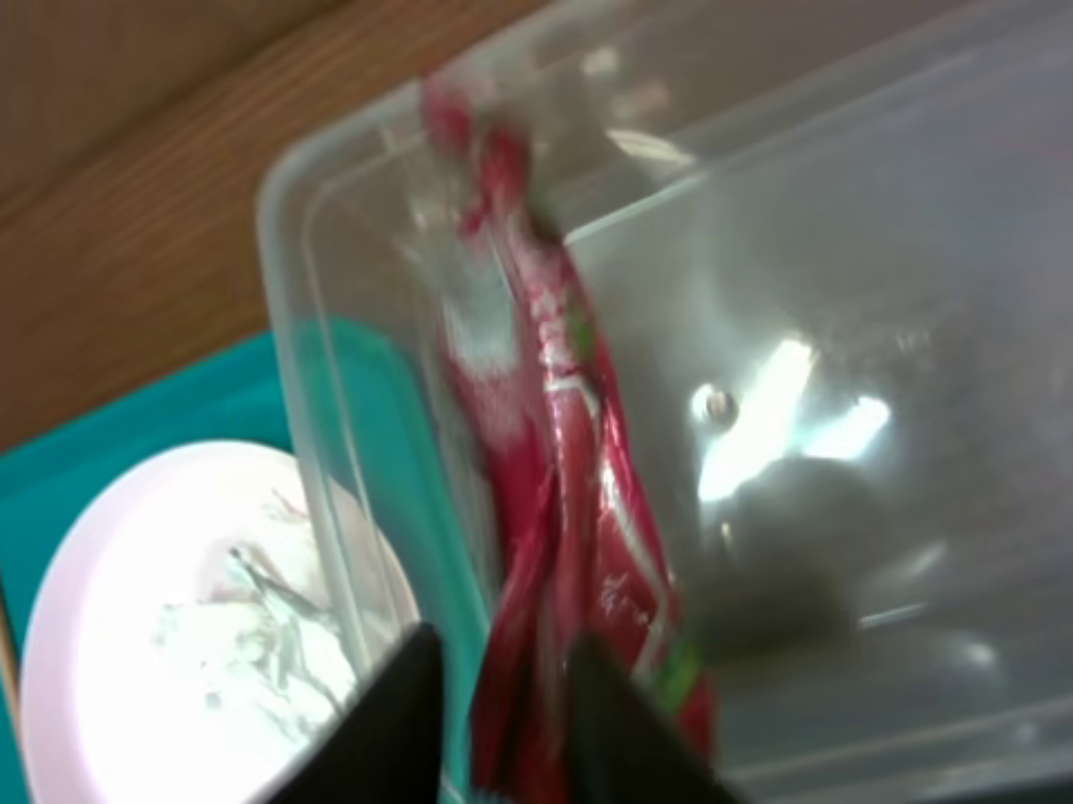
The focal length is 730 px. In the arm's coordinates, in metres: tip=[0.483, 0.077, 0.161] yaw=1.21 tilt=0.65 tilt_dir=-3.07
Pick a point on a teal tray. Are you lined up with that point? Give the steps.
Teal tray: pixel (12, 503)
Spot straight below the gripper: (647, 575)
Offset right in the picture ≈ -0.305 m
Offset up in the picture ≈ 0.022 m
Picture right, in the arm's axes = (cos(yaw), sin(yaw)) = (cos(1.21), sin(1.21)) = (0.353, 0.936)
Picture up, in the arm's axes = (-sin(yaw), cos(yaw)) = (-0.936, 0.353)
Move = offset right * picture right + offset up * picture up = -0.305 * (0.353, 0.936) + 0.022 * (-0.936, 0.353) = (-0.128, -0.278) m
Goal = tip + move = (0.483, 0.077) + (-0.128, -0.278) = (0.355, -0.201) m
Distance to move = sqrt((-0.128)^2 + (-0.278)^2) = 0.306 m
Lined up (within 0.02 m)? 0.306 >= 0.02, so no
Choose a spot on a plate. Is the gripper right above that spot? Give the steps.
Plate: pixel (186, 673)
Spot straight below the gripper: (647, 575)
Offset right in the picture ≈ -0.190 m
Offset up in the picture ≈ -0.047 m
Picture right, in the arm's axes = (cos(yaw), sin(yaw)) = (cos(1.21), sin(1.21)) = (0.353, 0.936)
Picture up, in the arm's axes = (-sin(yaw), cos(yaw)) = (-0.936, 0.353)
Move = offset right * picture right + offset up * picture up = -0.190 * (0.353, 0.936) + (-0.047) * (-0.936, 0.353) = (-0.023, -0.194) m
Goal = tip + move = (0.483, 0.077) + (-0.023, -0.194) = (0.460, -0.117) m
Distance to move = sqrt((-0.023)^2 + (-0.194)^2) = 0.195 m
Lined up (within 0.02 m)? 0.195 >= 0.02, so no
